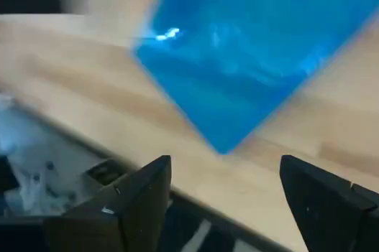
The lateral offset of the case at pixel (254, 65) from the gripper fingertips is 0.9 inches right.
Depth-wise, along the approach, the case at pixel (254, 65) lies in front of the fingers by 3.7 inches.
